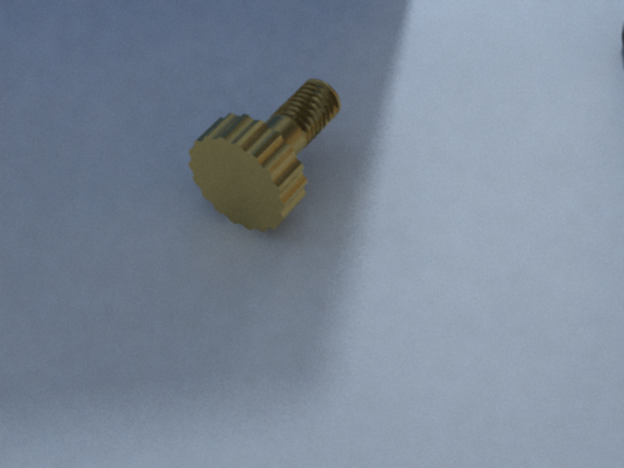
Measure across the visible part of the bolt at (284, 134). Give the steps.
Real size ≈ 5.7 cm
Opposite edges: (214, 205), (332, 87)
Size in the image = √((332 - 214)² + (205 - 87)²) = 167 px
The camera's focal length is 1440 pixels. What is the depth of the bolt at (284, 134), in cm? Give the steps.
Depth = focal length × real size / size in the image = 1440 × 5.7 / 167 = 49.1 cm
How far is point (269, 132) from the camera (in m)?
0.458
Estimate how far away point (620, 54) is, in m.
0.537
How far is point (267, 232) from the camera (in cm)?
47.7
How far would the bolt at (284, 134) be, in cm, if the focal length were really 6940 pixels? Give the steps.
Depth = focal length × real size / size in the image = 6940 × 5.7 / 167 = 236.9 cm
